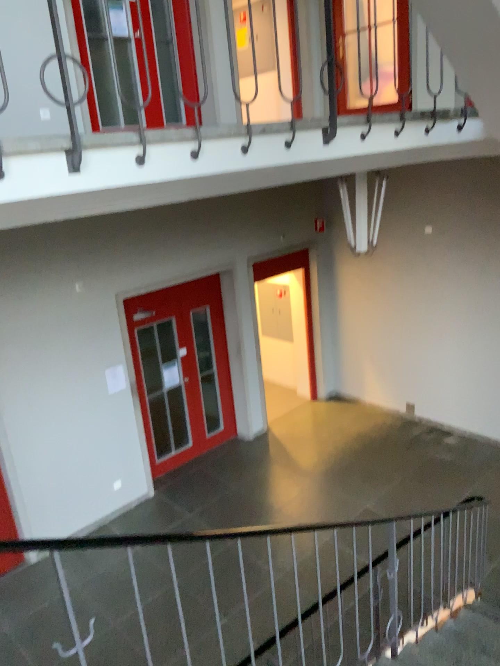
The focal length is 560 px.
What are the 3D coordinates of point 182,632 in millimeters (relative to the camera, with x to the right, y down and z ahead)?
(-315, 1450, 2637)

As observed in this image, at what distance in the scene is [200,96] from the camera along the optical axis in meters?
2.41

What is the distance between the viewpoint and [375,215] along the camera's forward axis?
15.8 ft

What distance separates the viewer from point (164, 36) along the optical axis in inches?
87.4

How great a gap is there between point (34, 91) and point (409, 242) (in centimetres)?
365

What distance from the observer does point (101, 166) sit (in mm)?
2230

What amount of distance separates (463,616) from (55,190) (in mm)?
3842

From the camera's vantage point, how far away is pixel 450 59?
2510 mm

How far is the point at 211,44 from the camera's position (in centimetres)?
236

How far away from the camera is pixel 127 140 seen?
2.27 metres

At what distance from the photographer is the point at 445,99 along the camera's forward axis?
3.50 m

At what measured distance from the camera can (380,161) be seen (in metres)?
3.39

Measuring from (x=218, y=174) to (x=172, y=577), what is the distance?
5.59 feet

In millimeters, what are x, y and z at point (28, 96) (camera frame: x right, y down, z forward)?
(-762, -795, 1930)

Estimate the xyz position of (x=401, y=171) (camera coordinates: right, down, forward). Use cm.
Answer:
(125, -127, 460)

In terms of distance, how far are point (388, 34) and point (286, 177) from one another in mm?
1019

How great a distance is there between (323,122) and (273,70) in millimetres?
445
